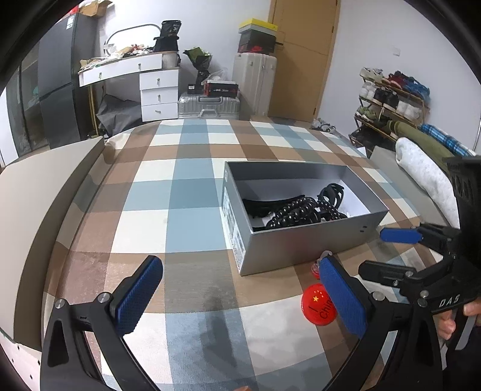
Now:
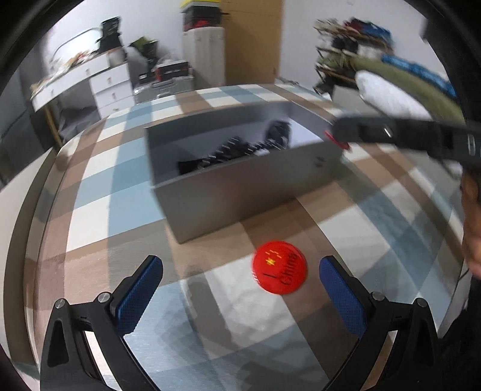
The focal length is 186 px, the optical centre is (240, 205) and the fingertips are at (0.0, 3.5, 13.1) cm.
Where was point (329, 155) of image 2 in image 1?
[371, 224]
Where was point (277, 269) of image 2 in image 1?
[319, 305]
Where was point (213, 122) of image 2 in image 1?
[281, 172]
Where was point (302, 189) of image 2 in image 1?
[343, 247]
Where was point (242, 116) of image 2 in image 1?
[305, 172]
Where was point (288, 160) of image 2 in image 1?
[342, 226]
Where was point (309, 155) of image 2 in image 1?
[358, 224]
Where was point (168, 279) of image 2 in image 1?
[228, 305]
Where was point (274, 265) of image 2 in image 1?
[317, 302]
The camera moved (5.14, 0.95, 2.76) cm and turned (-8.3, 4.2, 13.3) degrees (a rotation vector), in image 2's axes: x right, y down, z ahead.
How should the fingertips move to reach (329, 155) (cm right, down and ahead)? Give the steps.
In image 1: (371, 224)
Lens distortion: too large to triangulate
Depth ~ 15.9 cm
Right of the camera ~ 8.5 cm
Down from the camera ~ -4.8 cm
Offset = (right, down, depth) - fingertips = (8.5, -4.8, 15.9) - (0.0, 3.5, 13.1) = (8.5, -8.3, 2.8) cm
Between the fingers? no
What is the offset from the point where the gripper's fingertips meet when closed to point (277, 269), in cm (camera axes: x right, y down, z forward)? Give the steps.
In image 1: (319, 305)
Lens distortion: too large to triangulate
Depth ~ 12.9 cm
Right of the camera ~ 2.7 cm
Down from the camera ~ 4.7 cm
Offset = (right, down, depth) - fingertips = (2.7, 4.7, 12.9) - (0.0, 3.5, 13.1) = (2.7, 1.2, -0.2) cm
Between the fingers? maybe
